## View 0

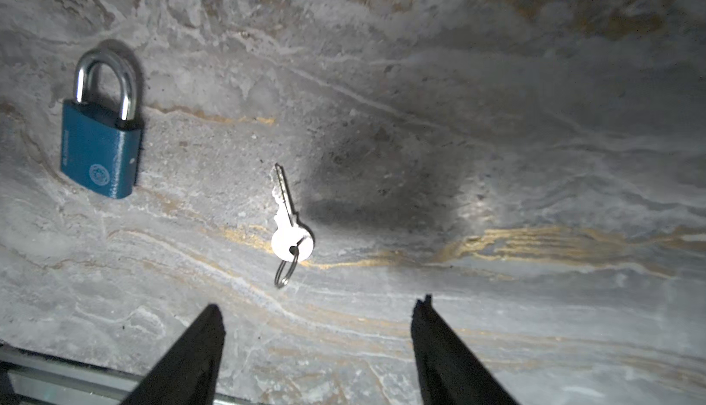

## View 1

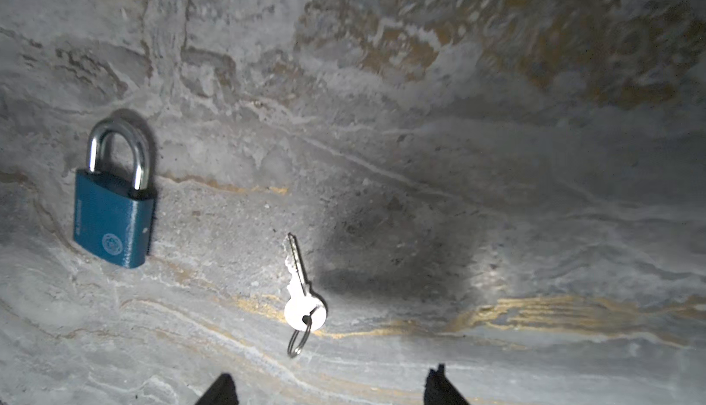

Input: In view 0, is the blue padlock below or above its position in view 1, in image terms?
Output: Above
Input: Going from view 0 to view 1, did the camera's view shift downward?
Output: No
